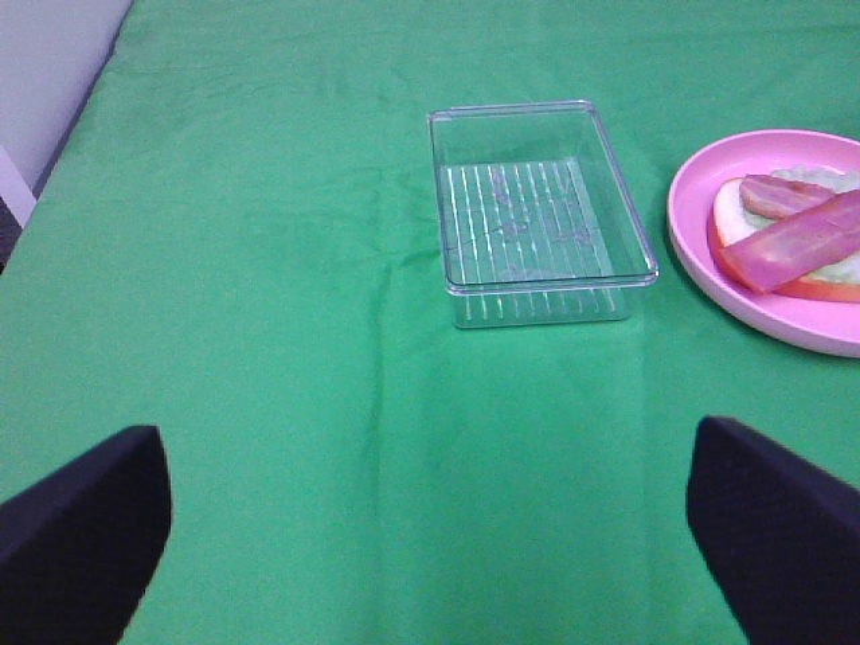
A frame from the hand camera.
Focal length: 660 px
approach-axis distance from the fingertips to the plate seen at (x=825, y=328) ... 294 mm
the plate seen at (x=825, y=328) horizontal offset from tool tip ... Right: 264 mm
